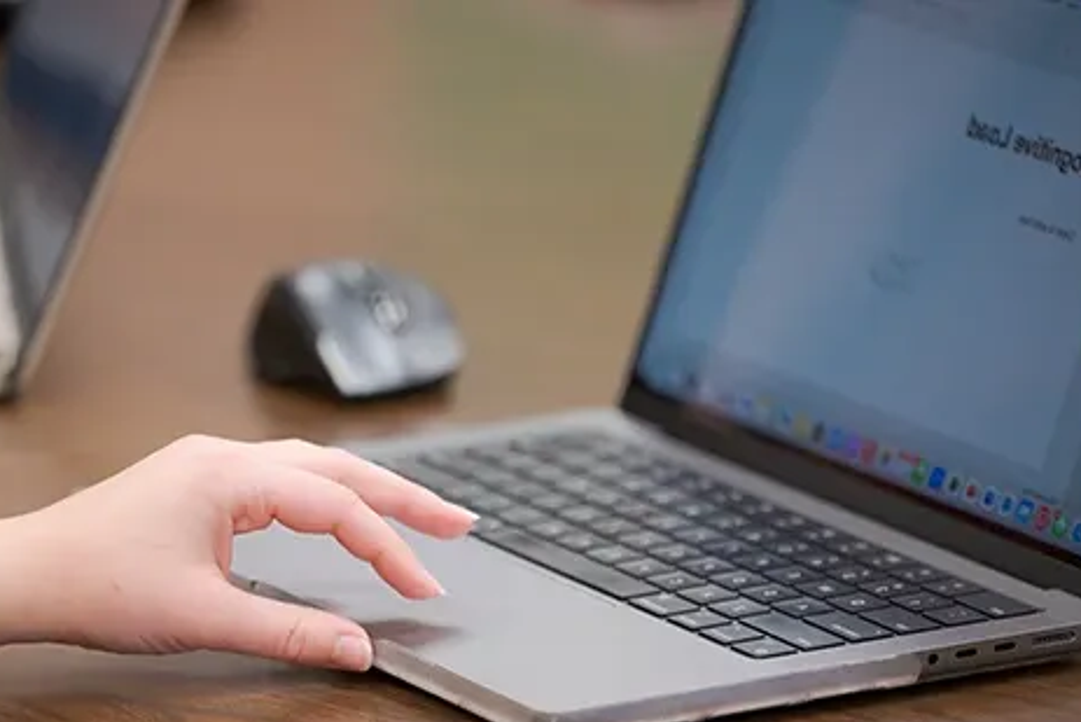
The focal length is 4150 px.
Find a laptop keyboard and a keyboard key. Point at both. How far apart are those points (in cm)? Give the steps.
Laptop keyboard: pixel (694, 545), depth ≈ 133.4 cm
Keyboard key: pixel (566, 564), depth ≈ 131.8 cm
Offset in the image plane ≈ 4.2 cm
Depth offset = 133.4 - 131.8 = 1.6 cm
Distance = √(offset in the image plane² + depth offset²) = √(4.2² + 1.6²) = 4.5 cm
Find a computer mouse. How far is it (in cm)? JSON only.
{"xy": [353, 332], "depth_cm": 156.1}
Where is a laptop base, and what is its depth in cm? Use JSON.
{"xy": [619, 643], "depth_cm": 124.6}
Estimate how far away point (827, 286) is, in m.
1.41
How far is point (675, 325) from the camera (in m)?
1.46
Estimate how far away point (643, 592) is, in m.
1.29
